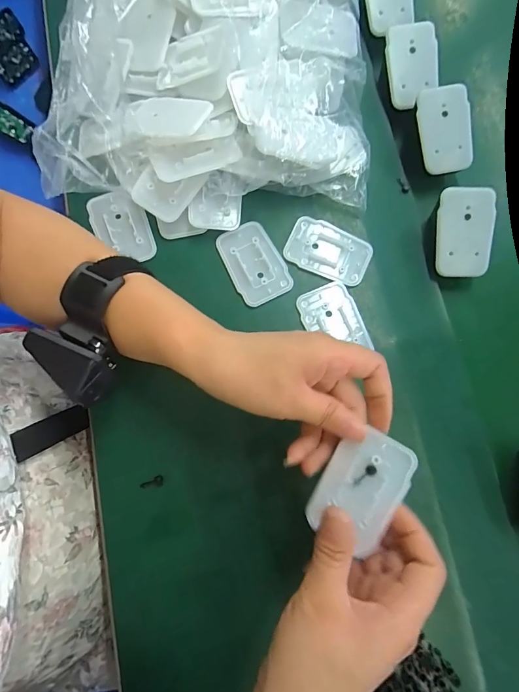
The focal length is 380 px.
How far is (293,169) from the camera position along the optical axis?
302 millimetres

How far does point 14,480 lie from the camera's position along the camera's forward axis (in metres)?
0.231

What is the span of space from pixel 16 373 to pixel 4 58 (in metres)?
0.548

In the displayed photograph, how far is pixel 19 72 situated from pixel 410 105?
0.633m

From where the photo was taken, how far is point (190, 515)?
0.943ft

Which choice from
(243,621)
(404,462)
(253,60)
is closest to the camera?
(404,462)

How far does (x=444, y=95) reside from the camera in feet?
1.018

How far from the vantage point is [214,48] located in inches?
11.62

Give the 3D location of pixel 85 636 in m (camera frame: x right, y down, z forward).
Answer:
(-0.153, 0.255, 0.332)

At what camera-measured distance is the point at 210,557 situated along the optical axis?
0.920 feet

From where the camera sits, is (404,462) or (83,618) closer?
(404,462)

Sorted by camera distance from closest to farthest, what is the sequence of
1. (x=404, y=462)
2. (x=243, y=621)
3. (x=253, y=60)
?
1. (x=404, y=462)
2. (x=243, y=621)
3. (x=253, y=60)

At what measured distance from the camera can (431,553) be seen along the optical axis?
0.687ft

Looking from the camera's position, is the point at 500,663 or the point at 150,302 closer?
the point at 150,302

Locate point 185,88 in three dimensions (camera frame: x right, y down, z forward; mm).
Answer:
(-60, -208, 306)

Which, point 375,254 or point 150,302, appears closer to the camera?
point 150,302

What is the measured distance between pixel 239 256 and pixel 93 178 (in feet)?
0.426

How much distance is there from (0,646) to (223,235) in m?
0.296

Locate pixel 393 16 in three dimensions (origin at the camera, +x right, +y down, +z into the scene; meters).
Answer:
(0.122, -0.299, 0.344)

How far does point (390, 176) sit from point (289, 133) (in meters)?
0.106

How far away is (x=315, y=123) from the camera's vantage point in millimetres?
286

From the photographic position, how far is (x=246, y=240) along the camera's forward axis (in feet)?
1.053

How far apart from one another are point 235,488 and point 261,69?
32.6 cm
